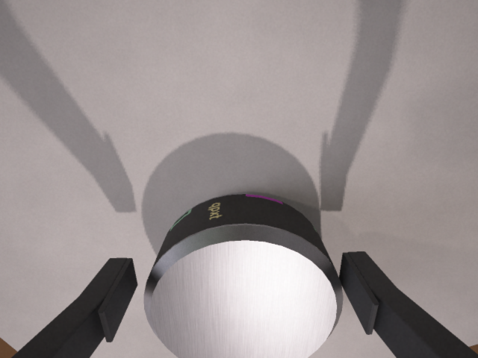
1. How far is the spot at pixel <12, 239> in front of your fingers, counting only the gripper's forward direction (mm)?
27 millimetres along the approach axis.
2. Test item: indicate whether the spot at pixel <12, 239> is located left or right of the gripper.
Hmm, left.
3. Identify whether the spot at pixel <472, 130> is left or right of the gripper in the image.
Looks like right.
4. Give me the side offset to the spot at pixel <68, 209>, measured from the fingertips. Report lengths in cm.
8 centimetres left, approximately.
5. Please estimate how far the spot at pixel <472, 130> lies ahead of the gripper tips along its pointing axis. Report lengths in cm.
Roughly 2 centimetres ahead of the tips.
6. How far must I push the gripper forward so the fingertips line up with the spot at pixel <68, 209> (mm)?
Around 26 millimetres to go.
